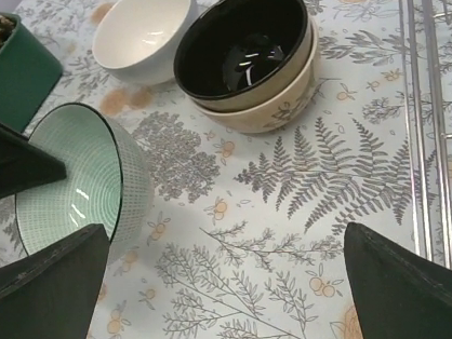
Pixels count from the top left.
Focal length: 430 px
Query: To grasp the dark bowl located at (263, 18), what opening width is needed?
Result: 11.0 cm.
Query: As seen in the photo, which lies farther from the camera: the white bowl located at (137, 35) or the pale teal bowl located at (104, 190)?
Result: The white bowl.
